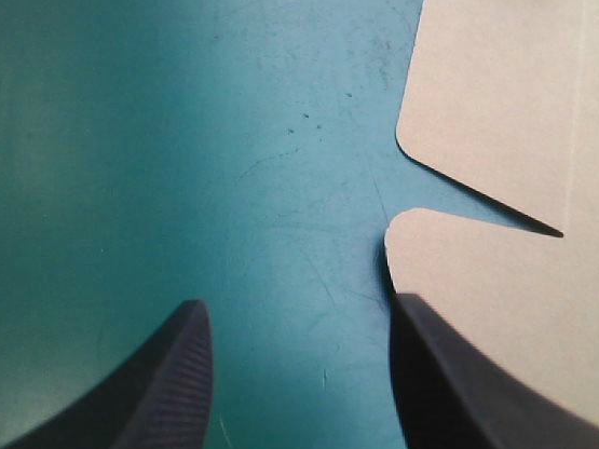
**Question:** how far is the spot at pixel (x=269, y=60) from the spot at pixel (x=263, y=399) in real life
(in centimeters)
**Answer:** 19.7

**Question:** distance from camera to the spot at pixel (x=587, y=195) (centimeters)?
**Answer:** 30.3

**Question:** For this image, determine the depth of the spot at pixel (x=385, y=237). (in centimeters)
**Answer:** 29.3

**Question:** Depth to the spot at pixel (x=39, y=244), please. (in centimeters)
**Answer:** 29.3

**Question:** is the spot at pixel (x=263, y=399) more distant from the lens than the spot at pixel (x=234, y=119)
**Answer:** No.

